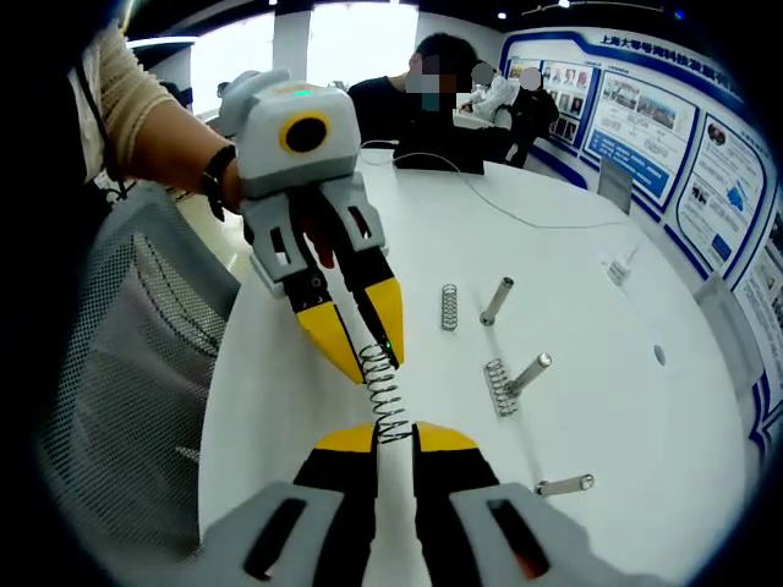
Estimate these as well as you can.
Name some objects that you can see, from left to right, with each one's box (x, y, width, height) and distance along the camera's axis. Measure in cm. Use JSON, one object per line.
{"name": "black wristband", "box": [203, 144, 33, 77], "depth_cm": 15.9}
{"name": "black laptop", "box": [394, 111, 90, 64], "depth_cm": 50.3}
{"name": "silver metal rod", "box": [480, 276, 34, 49], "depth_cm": 24.8}
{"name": "silver metal rod", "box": [507, 353, 45, 44], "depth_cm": 16.4}
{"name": "silver metal rod", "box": [535, 474, 60, 23], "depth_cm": 10.3}

